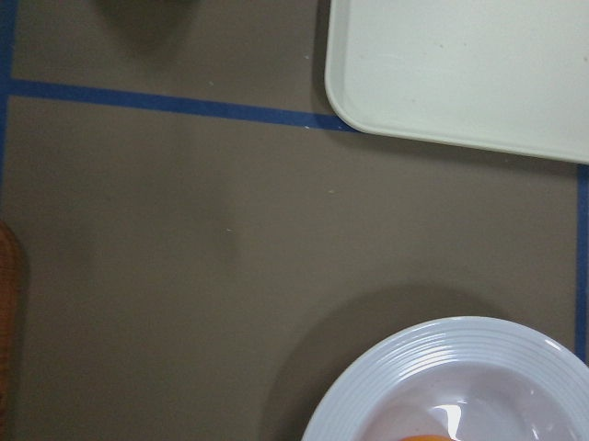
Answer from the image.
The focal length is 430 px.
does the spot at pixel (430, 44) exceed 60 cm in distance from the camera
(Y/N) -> N
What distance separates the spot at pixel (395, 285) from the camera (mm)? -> I'd estimate 304 mm.
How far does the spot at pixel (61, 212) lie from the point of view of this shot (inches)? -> Close to 10.9 in.
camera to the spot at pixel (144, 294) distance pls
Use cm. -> That's 28.2 cm.
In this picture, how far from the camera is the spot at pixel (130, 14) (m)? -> It's 0.288 m away.
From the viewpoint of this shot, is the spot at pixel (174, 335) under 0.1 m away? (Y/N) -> N
